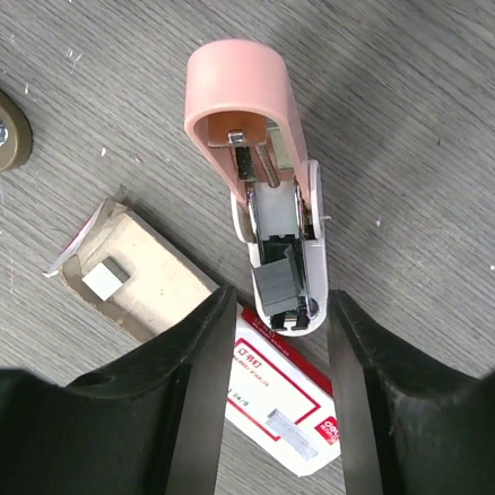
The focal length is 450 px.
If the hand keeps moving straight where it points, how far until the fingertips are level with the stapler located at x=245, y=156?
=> around 1.4 cm
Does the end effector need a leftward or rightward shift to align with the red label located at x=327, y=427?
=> right
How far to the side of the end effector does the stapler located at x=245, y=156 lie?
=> left: 0.9 cm
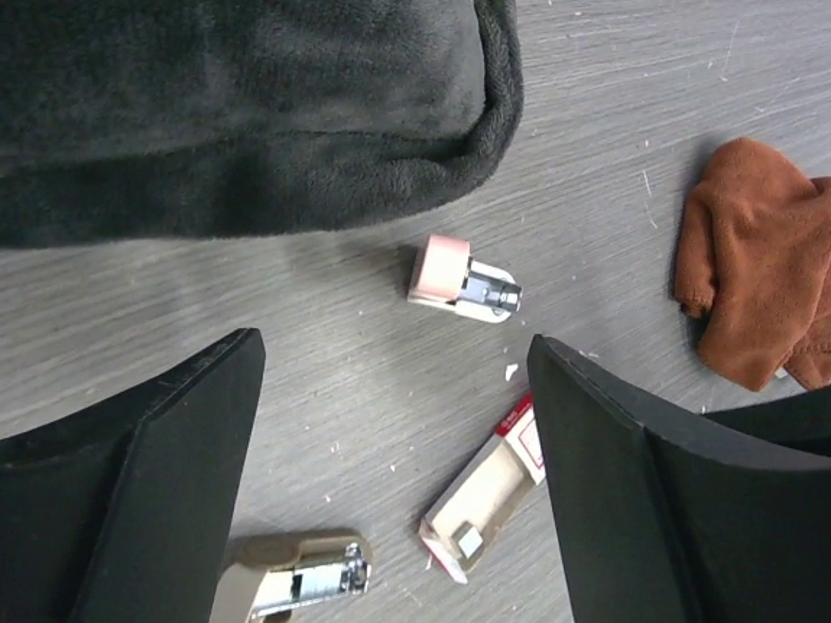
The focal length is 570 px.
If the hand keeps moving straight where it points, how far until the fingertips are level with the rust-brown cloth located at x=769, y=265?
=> around 15.4 cm
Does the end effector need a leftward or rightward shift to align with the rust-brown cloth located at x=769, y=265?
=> right
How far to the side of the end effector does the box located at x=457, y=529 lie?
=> right: 3.1 cm
